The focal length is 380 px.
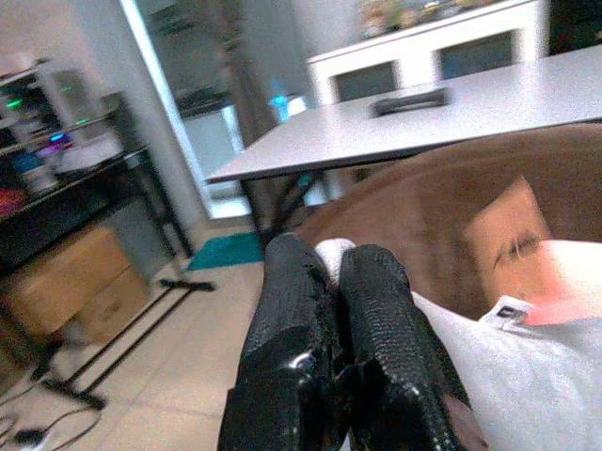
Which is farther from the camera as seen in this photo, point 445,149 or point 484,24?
point 484,24

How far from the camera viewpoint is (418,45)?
3.934 ft

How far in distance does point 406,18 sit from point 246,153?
2.895 ft

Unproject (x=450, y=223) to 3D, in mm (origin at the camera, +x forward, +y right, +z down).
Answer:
(607, 236, 1)

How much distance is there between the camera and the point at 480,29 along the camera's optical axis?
1116 mm

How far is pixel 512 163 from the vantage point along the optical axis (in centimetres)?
57.9

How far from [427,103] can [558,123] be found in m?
0.35

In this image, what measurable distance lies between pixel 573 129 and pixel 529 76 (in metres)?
0.44

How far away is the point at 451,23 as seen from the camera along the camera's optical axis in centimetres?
113.0

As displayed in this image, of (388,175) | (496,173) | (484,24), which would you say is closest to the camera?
(496,173)

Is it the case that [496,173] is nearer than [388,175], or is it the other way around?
[496,173]

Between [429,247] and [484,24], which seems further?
[484,24]

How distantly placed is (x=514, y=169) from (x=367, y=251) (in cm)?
57.7

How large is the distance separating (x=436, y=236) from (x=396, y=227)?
6.5 cm

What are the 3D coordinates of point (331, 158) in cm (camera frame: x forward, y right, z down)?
(80.1, 6.1, -13.6)

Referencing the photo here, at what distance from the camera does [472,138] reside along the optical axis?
68.3 cm

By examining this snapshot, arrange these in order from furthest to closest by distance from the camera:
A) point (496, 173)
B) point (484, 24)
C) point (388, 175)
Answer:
1. point (484, 24)
2. point (388, 175)
3. point (496, 173)

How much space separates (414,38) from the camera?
3.907 ft

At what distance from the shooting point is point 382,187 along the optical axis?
0.66 metres

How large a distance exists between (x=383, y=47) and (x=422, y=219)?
2.744ft

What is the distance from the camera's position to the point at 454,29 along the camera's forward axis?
3.737 feet

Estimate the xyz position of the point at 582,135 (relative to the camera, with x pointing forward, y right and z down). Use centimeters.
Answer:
(55.4, 40.9, -12.8)

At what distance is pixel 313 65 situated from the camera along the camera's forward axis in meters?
1.35
